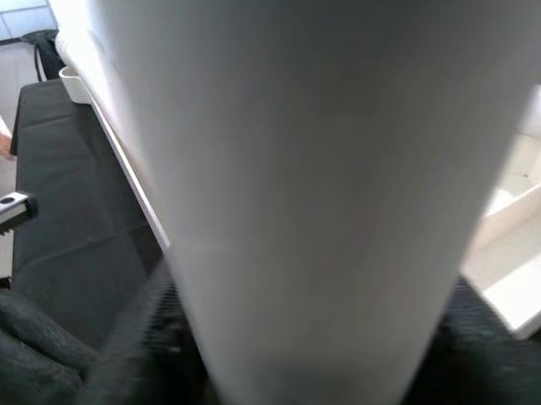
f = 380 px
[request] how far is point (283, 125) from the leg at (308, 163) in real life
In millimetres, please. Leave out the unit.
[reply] 6
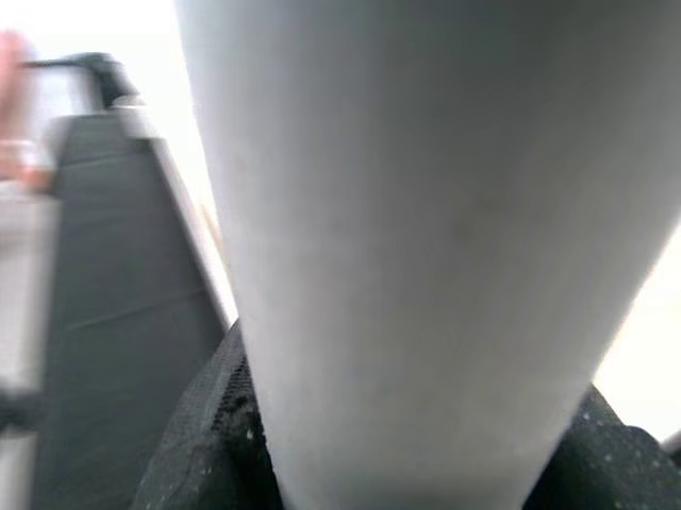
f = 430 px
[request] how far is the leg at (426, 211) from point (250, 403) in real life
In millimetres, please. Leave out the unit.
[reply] 40
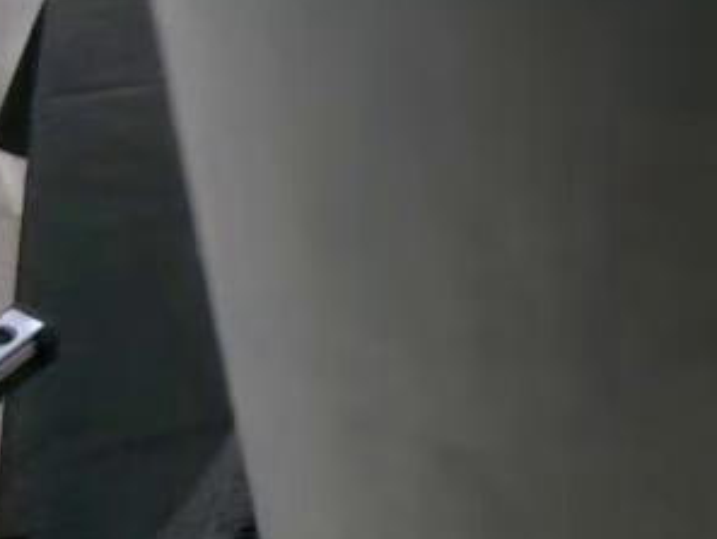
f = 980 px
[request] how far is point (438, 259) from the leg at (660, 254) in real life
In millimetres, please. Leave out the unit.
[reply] 11
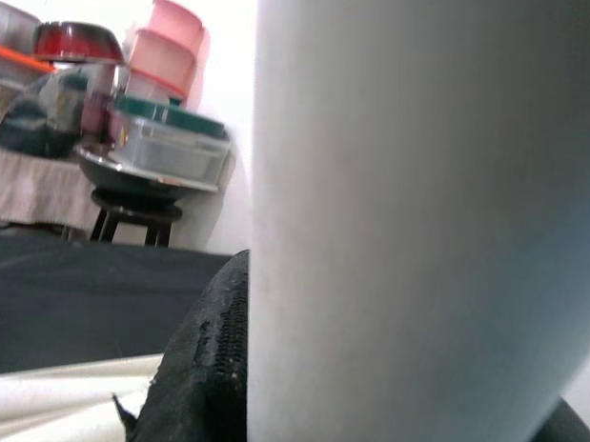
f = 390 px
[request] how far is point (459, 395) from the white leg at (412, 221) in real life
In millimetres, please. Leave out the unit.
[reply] 27
